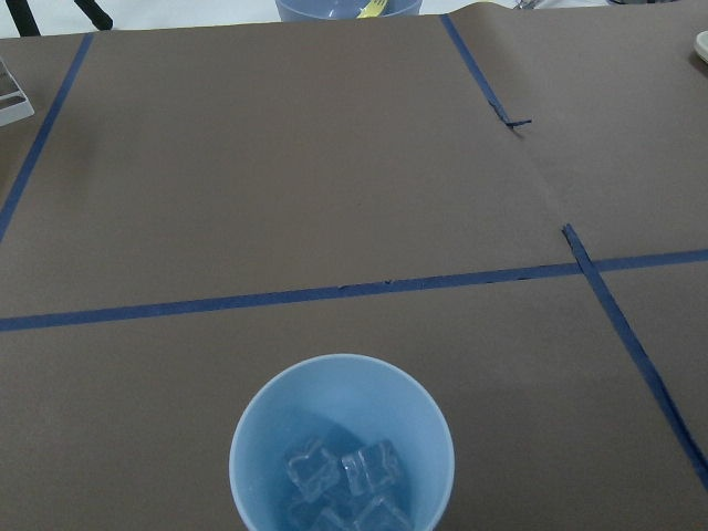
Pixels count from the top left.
Prompt: What depth does the camera see the point at [125, 159] at?
Response: Approximately 16.3 in.

Prompt: What depth does the camera see the point at [344, 20] at?
Response: Approximately 22.8 in.

Prompt: What depth does the camera see the point at [22, 165] at?
Response: Approximately 16.1 in.

Prompt: What depth does the camera see the point at [493, 170] at?
Response: Approximately 16.1 in.

Prompt: What depth does the camera see the point at [427, 42] at?
Response: Approximately 21.6 in.

Prompt: What depth does the camera see the point at [439, 457] at?
Response: Approximately 7.4 in.

Prompt: What distance separates the point at [232, 482] from the camera?
Response: Approximately 6.6 in.

